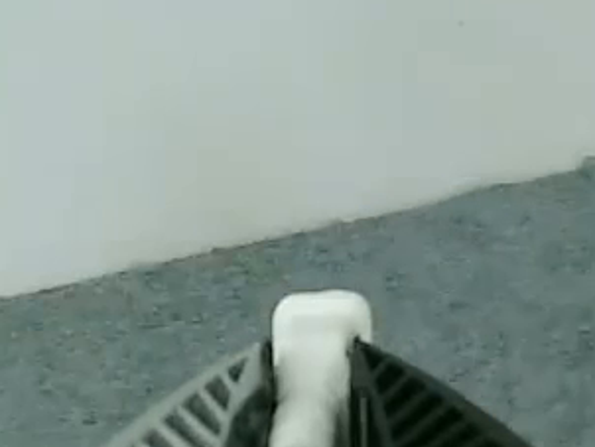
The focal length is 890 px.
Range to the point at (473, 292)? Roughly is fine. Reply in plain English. Approximately 52 centimeters.
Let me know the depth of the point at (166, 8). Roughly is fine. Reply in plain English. Maybe 46 centimeters.
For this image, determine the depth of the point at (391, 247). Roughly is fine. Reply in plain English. I'd say 55 centimeters.
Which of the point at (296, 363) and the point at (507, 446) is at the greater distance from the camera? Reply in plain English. The farther one is the point at (296, 363).
